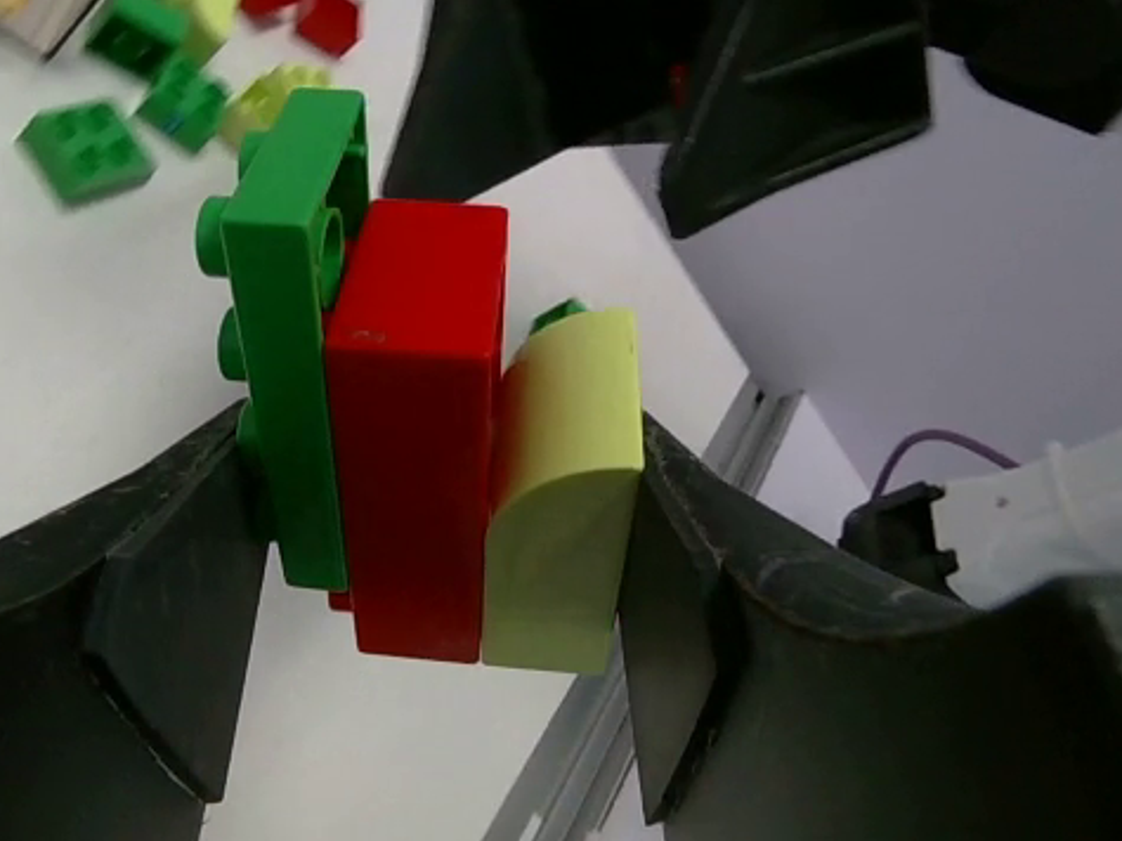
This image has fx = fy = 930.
Operator: The arm sets a ruler down so it separates the small dark green lego @ [83, 147] from the long green brick @ [272, 239]. Which side of the ruler is the long green brick @ [272, 239] on in the image, left or right? Return JSON.
Robot: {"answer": "right"}
Operator: Is the x-value of the small dark green lego @ [83, 147] larger than that of the long green brick @ [272, 239] in the image? Return JSON.
Robot: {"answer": "no"}
